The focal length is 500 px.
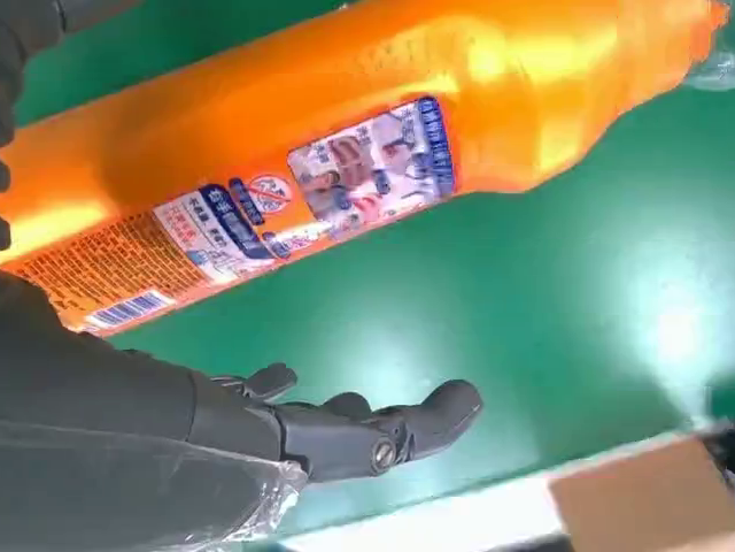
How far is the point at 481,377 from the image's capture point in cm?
44.2

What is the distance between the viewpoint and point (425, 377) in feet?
1.40

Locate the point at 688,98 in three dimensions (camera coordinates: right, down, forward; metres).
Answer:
(0.160, -0.089, 0.251)

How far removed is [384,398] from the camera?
0.44 meters

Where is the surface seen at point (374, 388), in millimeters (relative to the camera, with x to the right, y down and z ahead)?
(6, 96, 427)

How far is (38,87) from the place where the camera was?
0.674 feet

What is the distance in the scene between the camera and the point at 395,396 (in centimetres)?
44.5

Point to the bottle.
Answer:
(323, 128)

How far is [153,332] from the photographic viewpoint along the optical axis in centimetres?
32.9

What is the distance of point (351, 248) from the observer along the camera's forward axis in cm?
29.8

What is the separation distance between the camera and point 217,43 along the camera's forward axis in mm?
203
